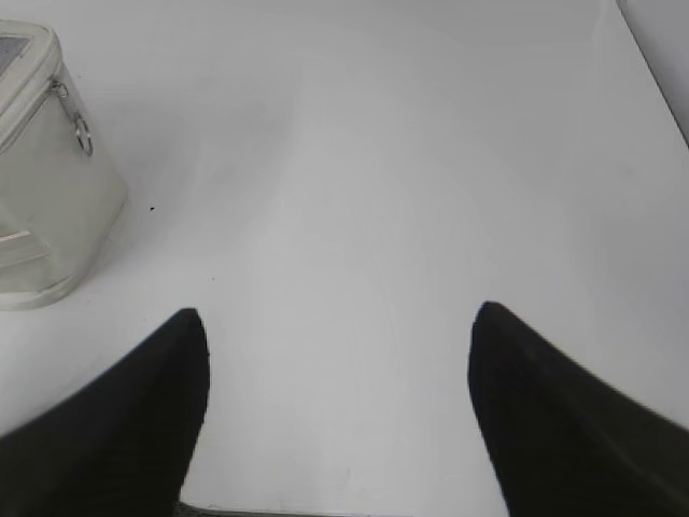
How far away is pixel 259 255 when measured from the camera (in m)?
0.396

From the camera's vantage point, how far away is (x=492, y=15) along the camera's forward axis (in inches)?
23.01

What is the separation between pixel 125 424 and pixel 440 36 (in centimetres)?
55.8

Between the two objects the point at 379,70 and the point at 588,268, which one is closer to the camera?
the point at 588,268

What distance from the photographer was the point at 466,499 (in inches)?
11.56

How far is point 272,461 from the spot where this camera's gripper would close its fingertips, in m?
0.217

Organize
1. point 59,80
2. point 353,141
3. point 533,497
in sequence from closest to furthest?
point 533,497
point 59,80
point 353,141

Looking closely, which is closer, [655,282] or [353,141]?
[655,282]

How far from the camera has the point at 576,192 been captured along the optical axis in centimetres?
42.8

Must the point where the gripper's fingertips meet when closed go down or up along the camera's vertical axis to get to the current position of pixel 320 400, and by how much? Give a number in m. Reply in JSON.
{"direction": "down", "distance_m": 0.074}

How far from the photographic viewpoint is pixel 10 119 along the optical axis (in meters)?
0.298

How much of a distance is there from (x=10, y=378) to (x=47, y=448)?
33.0 cm

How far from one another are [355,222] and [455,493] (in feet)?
0.662

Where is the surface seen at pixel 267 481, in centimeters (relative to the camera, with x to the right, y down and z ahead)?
(-4.5, 13.8, 30.1)

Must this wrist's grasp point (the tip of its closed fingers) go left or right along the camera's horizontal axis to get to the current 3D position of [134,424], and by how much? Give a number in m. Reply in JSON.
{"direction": "left", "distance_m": 0.031}

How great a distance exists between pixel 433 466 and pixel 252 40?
456mm

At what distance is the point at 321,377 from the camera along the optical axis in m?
0.338

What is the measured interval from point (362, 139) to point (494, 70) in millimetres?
164

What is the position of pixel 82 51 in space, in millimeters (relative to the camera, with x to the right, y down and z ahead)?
(-276, -196, 557)

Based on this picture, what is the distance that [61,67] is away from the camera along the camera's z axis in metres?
0.333

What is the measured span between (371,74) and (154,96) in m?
0.212

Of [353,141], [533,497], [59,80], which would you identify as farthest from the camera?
[353,141]

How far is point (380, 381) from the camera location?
1.099 ft

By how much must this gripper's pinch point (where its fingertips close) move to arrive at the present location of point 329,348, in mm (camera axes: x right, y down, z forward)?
(-10, 47, 228)

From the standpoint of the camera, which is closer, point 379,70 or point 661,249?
point 661,249

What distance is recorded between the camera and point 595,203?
0.421 meters

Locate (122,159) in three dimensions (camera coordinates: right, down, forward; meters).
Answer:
(-0.194, -0.068, 0.460)
